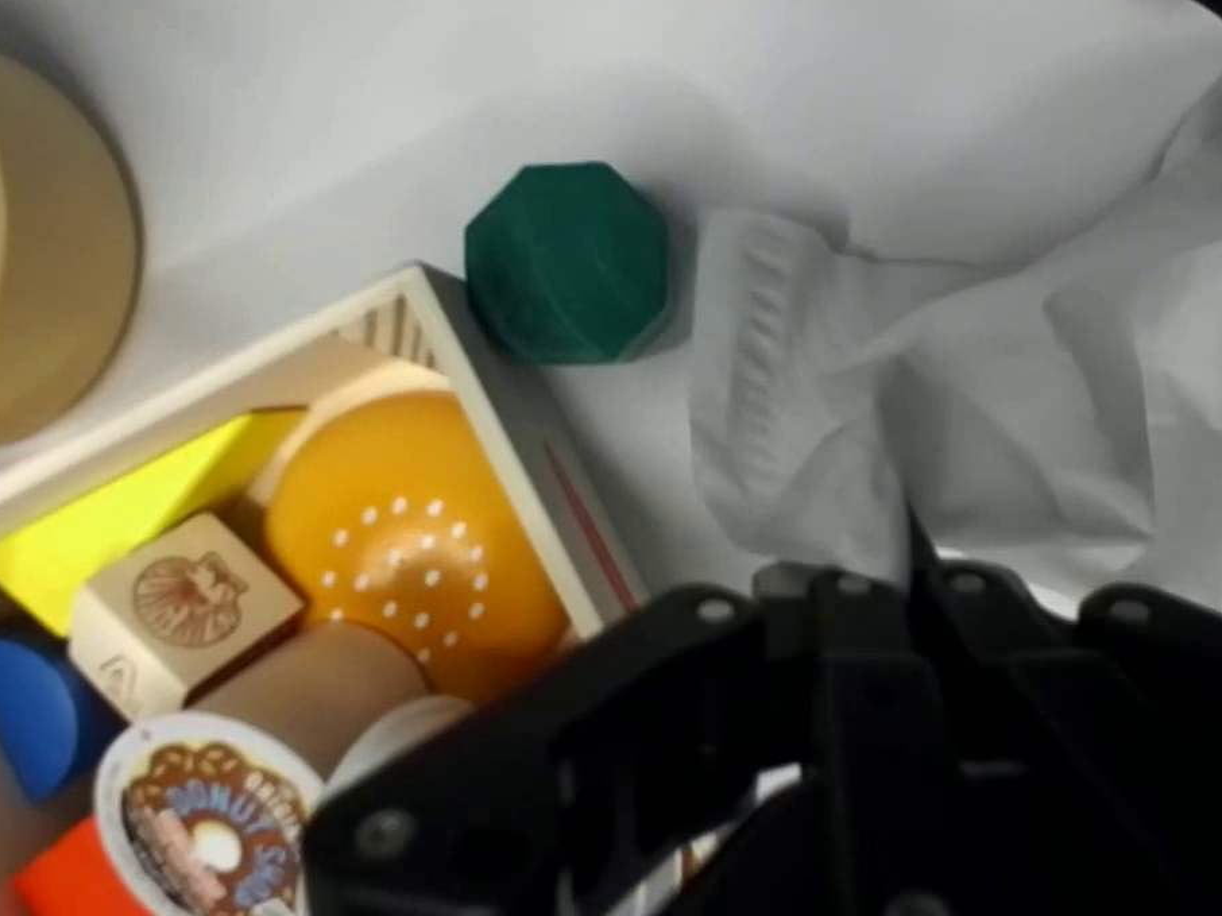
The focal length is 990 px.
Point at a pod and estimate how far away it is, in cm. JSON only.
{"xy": [209, 815], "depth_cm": 16.4}
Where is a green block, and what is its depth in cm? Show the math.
Pixel: (568, 262)
Edges: (464, 270), (674, 259)
Size in the image = √((674 - 464)² + (270 - 259)²) = 210 px
True size ≈ 3.8 cm
Distance = focal length · true size / size in the image = 990 · 3.8 / 210 = 17.9 cm
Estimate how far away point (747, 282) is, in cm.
18.3
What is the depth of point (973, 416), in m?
0.170
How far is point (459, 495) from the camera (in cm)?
20.1
